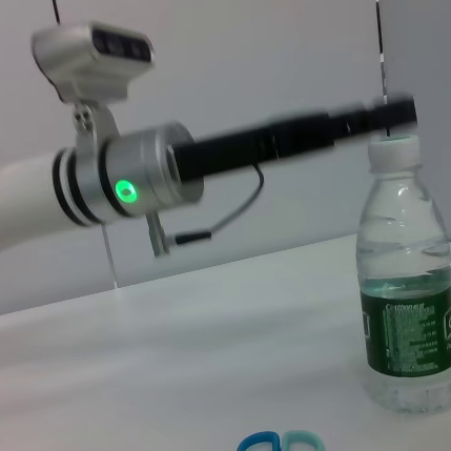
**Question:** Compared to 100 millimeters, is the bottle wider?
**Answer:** Nope.

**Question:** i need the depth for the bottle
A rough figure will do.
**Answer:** The depth is 392 millimeters.

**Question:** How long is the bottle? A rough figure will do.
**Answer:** 178 millimeters end to end.

